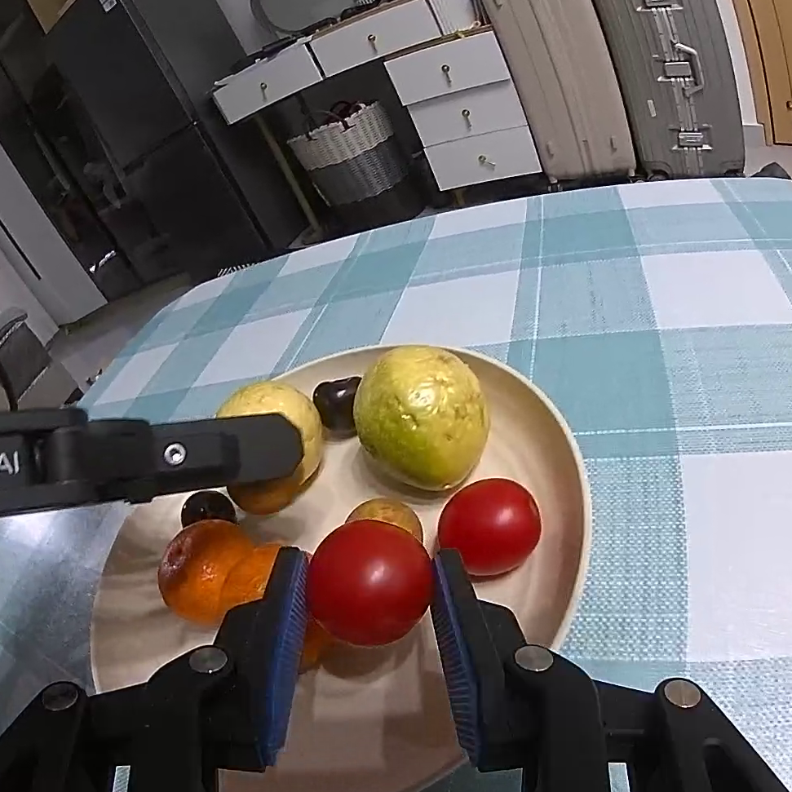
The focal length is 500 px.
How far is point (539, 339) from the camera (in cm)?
23.4
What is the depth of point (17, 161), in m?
2.070
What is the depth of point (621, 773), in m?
0.100
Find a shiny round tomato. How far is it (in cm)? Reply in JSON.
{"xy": [369, 582], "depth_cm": 11.2}
